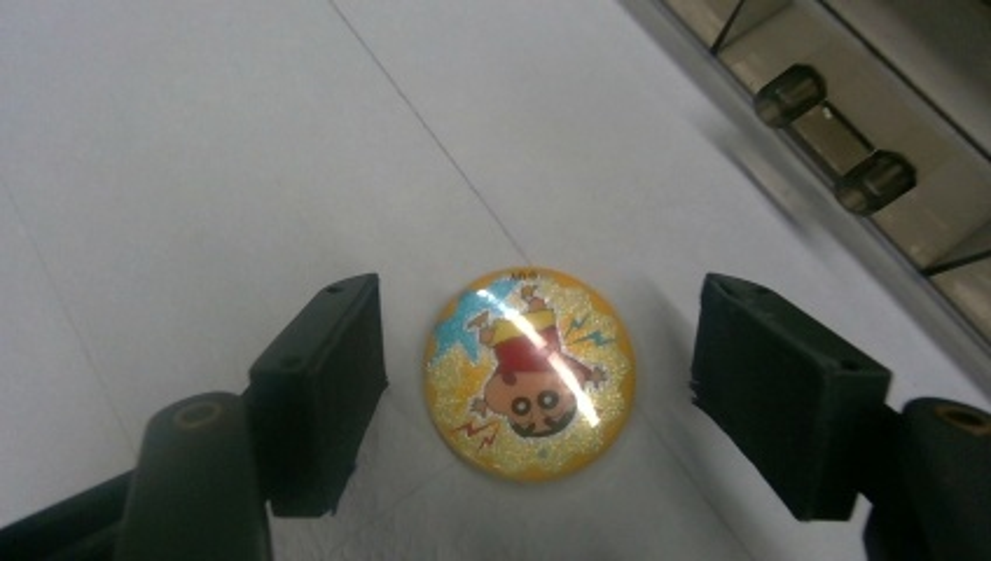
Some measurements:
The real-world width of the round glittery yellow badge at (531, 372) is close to 4.3 cm.
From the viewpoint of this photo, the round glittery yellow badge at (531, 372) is 10.4 cm away.
